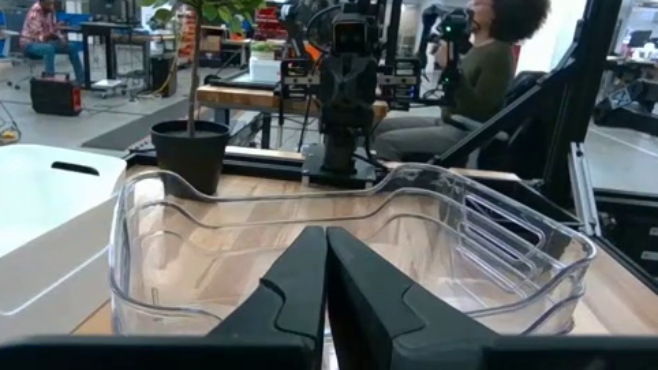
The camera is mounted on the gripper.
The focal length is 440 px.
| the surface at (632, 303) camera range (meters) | 0.507 |
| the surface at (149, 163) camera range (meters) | 0.782 |
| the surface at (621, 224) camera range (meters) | 0.785 |
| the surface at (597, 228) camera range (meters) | 0.691 |
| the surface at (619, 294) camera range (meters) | 0.523 |
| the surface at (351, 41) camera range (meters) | 0.721 |
